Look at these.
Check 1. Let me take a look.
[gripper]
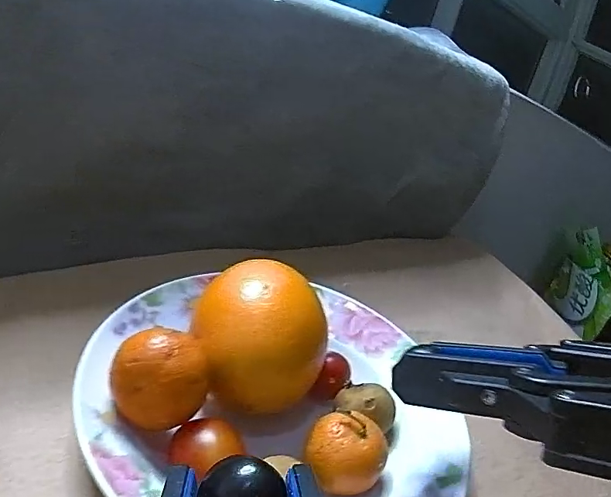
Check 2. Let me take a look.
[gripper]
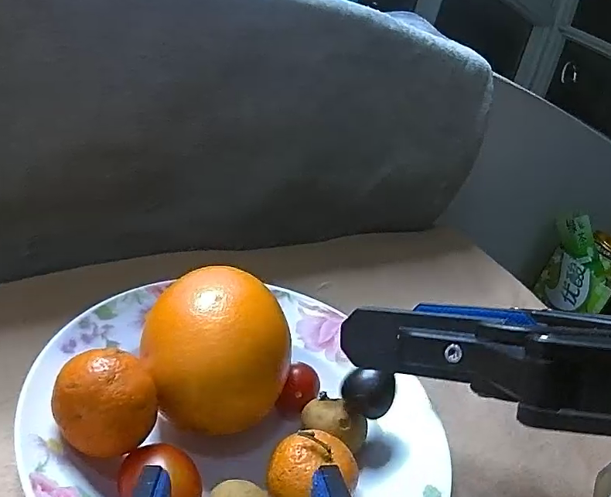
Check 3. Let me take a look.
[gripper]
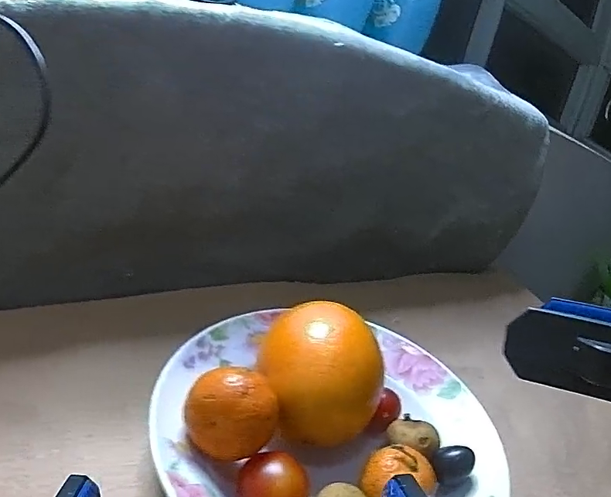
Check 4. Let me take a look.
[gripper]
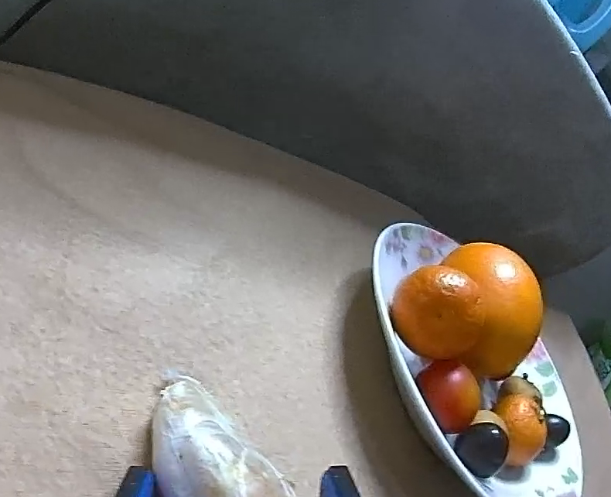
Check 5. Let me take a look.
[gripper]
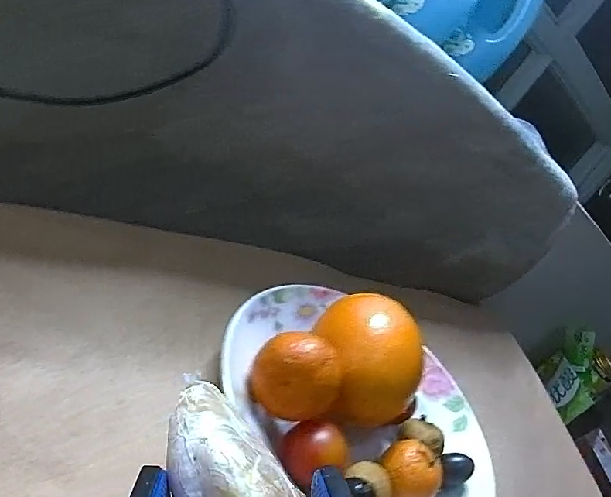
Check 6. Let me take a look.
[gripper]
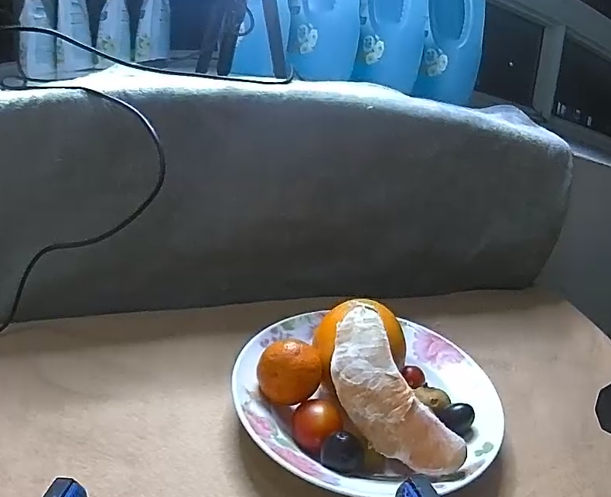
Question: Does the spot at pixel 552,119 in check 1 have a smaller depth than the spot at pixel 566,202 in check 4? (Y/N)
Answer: N.

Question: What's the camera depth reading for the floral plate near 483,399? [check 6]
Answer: 0.298 meters.

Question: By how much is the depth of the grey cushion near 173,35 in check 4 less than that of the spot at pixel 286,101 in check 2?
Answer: 0.082 meters.

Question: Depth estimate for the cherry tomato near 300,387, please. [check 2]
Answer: 0.209 meters.

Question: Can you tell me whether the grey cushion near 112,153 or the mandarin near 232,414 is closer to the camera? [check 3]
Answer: The mandarin.

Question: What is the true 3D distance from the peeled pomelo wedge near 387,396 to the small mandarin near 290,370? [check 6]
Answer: 0.061 meters.

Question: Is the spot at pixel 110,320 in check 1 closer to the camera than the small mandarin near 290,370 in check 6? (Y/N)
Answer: Y.

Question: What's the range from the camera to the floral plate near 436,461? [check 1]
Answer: 0.195 meters.

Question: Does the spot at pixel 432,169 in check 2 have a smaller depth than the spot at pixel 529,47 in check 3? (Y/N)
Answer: Y.

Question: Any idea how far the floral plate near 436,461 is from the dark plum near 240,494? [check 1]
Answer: 0.125 meters.

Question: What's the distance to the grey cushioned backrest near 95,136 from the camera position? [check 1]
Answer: 0.245 meters.

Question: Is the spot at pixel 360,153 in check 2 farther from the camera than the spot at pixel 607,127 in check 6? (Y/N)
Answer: N.

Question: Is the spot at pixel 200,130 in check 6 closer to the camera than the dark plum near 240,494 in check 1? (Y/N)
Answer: N.

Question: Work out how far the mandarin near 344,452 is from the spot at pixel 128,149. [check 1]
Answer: 0.201 meters.

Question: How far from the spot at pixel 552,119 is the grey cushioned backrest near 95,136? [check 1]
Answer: 0.491 meters.

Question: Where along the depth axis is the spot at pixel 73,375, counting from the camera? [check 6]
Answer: 0.301 meters.

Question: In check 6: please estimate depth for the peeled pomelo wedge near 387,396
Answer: 0.247 meters.

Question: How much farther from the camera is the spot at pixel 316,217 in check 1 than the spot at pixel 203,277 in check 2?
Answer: 0.183 meters.

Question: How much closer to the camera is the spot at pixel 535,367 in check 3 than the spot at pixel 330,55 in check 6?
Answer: 0.497 meters.

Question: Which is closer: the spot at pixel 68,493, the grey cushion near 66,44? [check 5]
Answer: The spot at pixel 68,493.

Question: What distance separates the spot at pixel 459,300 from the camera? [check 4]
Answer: 0.192 meters.

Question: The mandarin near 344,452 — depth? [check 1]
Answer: 0.178 meters.

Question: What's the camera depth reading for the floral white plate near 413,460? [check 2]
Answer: 0.186 meters.

